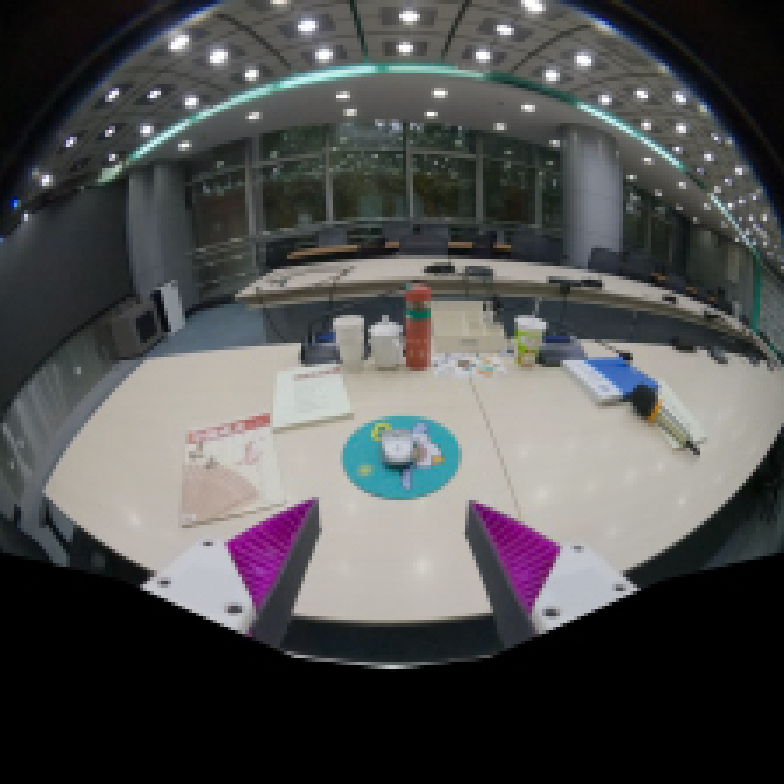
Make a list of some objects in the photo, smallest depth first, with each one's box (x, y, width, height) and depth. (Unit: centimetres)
- magazine: [182, 413, 102, 115], 52.4 cm
- silver computer mouse: [382, 430, 34, 39], 54.0 cm
- round teal mouse pad: [343, 416, 119, 84], 56.9 cm
- blue book: [584, 357, 74, 42], 72.1 cm
- white book: [273, 364, 81, 66], 73.1 cm
- red bottle: [406, 284, 24, 87], 73.3 cm
- white paper cup: [514, 315, 32, 53], 75.1 cm
- white lidded mug: [332, 315, 32, 56], 76.0 cm
- white paper cup: [332, 315, 32, 28], 76.4 cm
- white lidded mug: [368, 315, 34, 56], 77.3 cm
- white paper cup: [336, 343, 28, 28], 81.0 cm
- beige storage box: [430, 301, 78, 53], 92.3 cm

